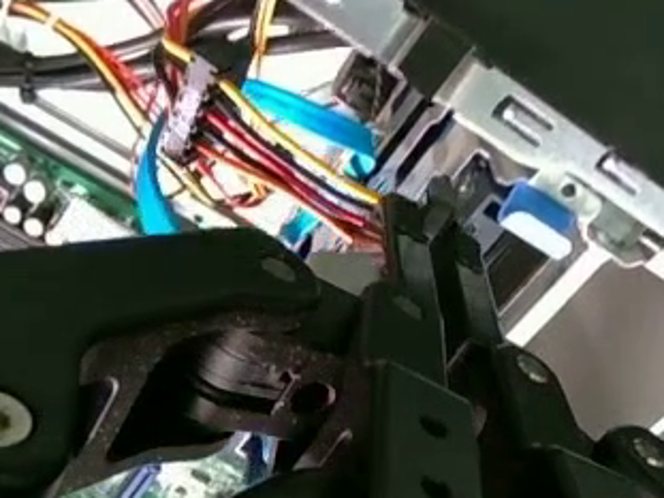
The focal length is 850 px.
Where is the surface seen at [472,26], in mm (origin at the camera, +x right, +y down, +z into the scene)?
(25, -40, 154)

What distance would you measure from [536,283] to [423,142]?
0.181ft

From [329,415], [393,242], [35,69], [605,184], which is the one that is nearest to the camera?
[329,415]

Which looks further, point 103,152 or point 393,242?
point 103,152

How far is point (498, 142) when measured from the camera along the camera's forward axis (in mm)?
167

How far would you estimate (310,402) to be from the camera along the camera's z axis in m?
0.11

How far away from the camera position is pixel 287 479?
0.284 ft

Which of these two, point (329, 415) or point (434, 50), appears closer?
point (329, 415)

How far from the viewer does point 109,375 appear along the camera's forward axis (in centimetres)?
9.1

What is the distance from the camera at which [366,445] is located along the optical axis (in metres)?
0.09

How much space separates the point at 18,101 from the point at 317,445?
27.3 cm

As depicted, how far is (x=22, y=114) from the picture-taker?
13.40 inches

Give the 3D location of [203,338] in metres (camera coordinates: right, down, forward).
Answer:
(-0.016, 0.011, 0.104)

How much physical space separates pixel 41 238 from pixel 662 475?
0.29 metres

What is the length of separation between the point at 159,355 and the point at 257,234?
2.7 centimetres

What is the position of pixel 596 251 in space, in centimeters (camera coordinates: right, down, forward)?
(6.2, 0.1, 19.4)

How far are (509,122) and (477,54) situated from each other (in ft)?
0.05

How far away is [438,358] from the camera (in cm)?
11.2

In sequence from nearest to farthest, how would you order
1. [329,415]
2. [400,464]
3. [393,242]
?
1. [400,464]
2. [329,415]
3. [393,242]

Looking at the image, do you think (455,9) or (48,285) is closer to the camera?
(48,285)

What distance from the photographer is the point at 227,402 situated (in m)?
0.11

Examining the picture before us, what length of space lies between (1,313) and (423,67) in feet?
0.34

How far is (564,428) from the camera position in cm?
11.4
